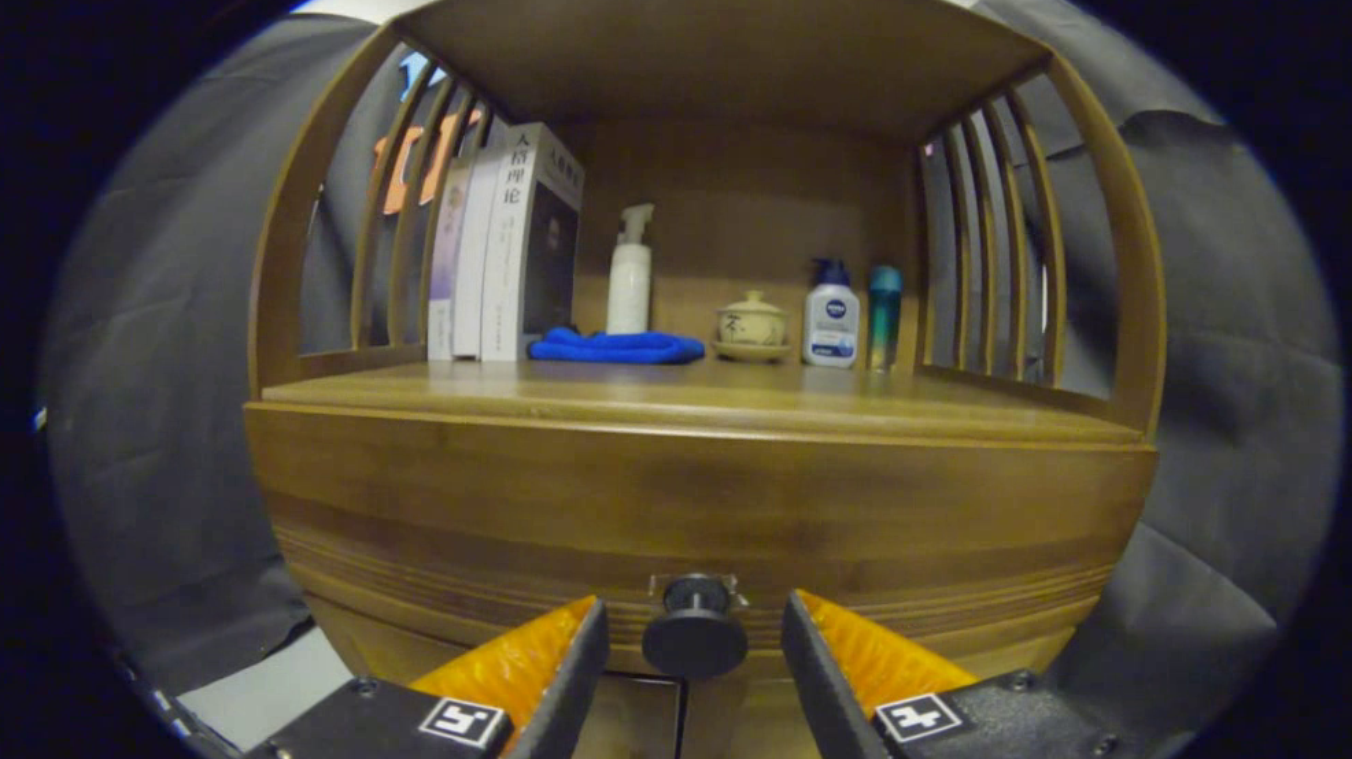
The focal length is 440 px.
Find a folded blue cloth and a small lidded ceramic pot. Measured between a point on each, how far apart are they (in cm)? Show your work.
Folded blue cloth: pixel (616, 347), depth ~ 39.1 cm
Small lidded ceramic pot: pixel (752, 325), depth ~ 44.7 cm
Difference across the image ~ 13.6 cm
Depth difference = 44.7 - 39.1 = 5.6 cm
Straight-line distance = sqrt(difference across the image**2 + depth difference**2) = sqrt(13.6**2 + 5.6**2) = 14.7 cm
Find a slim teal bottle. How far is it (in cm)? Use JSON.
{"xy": [885, 311], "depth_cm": 49.4}
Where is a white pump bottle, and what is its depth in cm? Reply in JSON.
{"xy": [630, 277], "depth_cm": 46.4}
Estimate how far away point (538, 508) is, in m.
0.16
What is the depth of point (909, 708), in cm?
6.4
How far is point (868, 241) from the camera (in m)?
0.51
